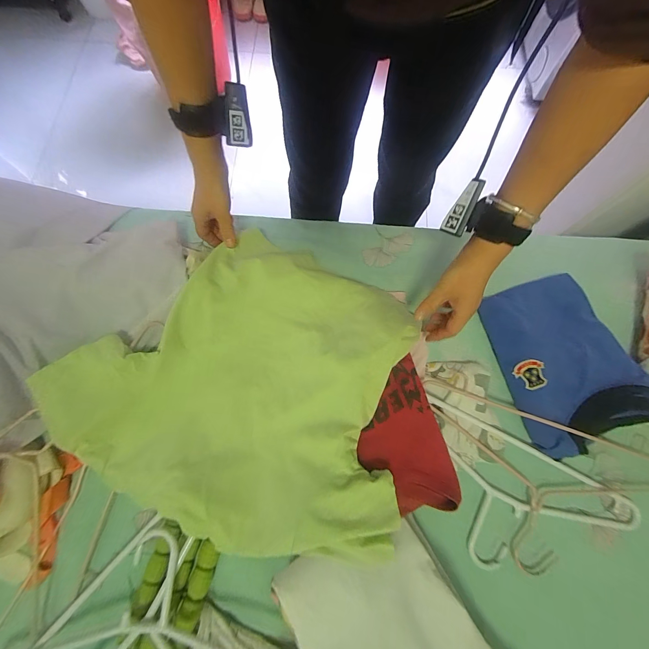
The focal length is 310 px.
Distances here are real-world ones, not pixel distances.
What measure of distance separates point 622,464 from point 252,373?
23.20 inches

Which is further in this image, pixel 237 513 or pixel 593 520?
pixel 593 520

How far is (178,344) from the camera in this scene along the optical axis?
46.9 centimetres

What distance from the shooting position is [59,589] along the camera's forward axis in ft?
1.340

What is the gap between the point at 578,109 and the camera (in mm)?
279

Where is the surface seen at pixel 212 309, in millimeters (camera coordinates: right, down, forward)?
(-175, -23, 491)

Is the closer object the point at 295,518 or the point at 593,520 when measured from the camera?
the point at 295,518

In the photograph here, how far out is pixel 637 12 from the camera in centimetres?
21.2

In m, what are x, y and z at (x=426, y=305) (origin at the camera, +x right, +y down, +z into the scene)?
(0.138, -0.026, 0.425)

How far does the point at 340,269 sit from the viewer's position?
0.570m

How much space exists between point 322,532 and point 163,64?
0.569 m

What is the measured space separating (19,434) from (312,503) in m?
0.395

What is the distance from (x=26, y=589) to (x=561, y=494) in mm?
757

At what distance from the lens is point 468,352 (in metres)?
0.519

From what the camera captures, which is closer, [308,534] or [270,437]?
[308,534]

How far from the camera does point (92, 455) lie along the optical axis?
1.431 ft

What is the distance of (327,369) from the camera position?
46.5 centimetres

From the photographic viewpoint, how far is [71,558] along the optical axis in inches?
16.48

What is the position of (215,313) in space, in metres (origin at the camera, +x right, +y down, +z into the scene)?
(-0.172, -0.017, 0.493)

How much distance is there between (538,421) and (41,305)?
2.440 ft

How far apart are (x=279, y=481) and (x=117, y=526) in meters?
0.245
